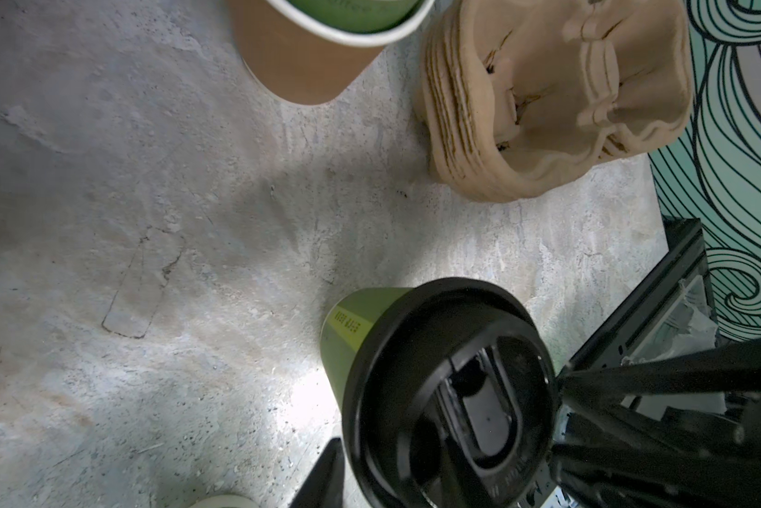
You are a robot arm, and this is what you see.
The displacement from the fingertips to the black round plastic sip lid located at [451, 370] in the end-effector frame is 19 mm right, 22 mm up and 10 mm forward.
